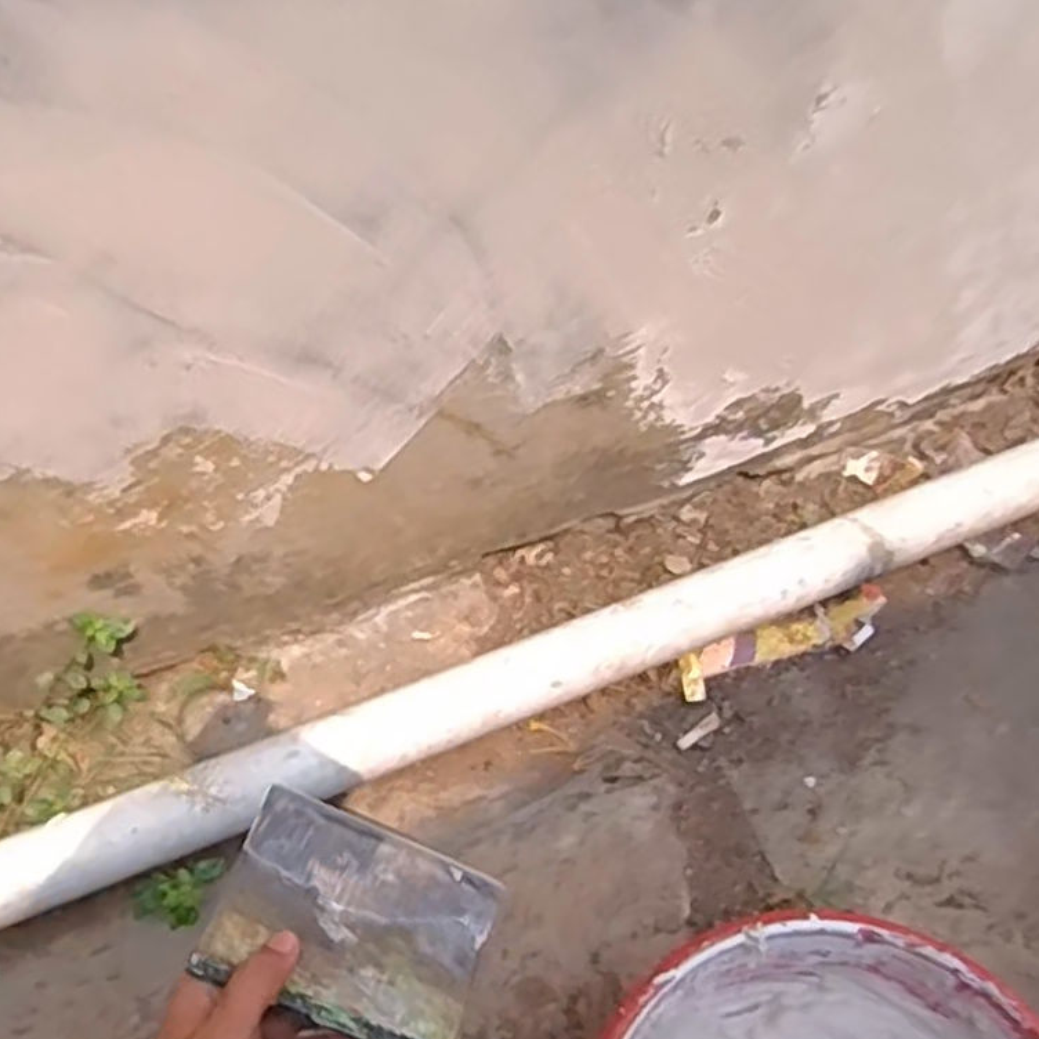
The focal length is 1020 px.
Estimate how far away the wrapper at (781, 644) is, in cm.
69.1
